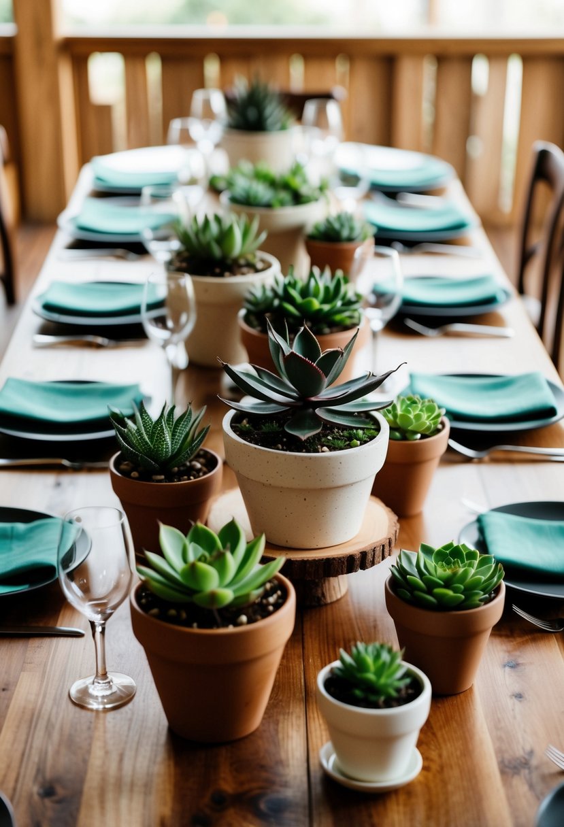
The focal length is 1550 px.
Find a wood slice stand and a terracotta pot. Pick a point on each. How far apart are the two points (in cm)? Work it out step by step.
Wood slice stand: pixel (320, 562), depth ~ 155.5 cm
Terracotta pot: pixel (214, 670), depth ~ 136.6 cm
Difference in the image plane ~ 12.4 cm
Depth difference = 155.5 - 136.6 = 18.9 cm
Straight-line distance = sqrt(difference in the image plane**2 + depth difference**2) = sqrt(12.4**2 + 18.9**2) = 22.6 cm
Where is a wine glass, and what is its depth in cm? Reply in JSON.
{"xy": [96, 592], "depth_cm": 142.4}
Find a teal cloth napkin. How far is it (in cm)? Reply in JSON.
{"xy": [488, 397], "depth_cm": 207.3}
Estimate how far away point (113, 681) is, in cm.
148.1
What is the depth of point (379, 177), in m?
3.228
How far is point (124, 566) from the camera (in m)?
1.419
